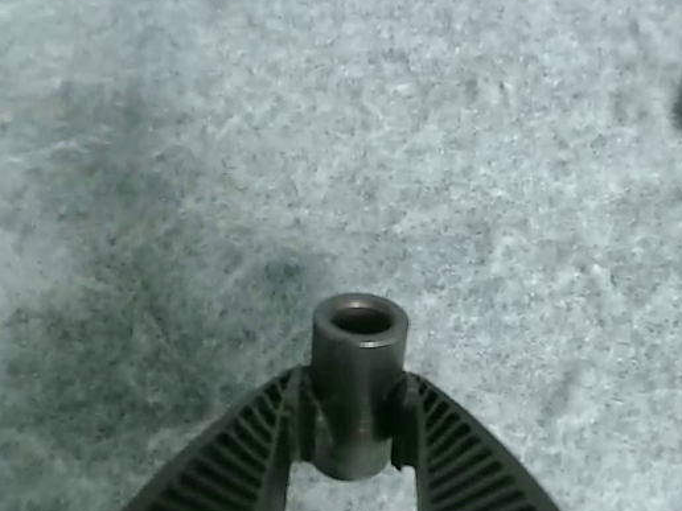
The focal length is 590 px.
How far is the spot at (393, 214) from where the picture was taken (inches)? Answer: 7.0 inches
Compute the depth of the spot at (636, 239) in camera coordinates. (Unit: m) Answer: 0.167 meters
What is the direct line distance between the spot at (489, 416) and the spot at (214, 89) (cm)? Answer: 13.3 centimeters
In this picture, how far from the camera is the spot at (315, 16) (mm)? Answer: 203 millimeters
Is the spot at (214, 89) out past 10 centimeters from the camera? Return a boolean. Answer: true
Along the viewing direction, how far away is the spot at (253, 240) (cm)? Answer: 18.0 centimeters
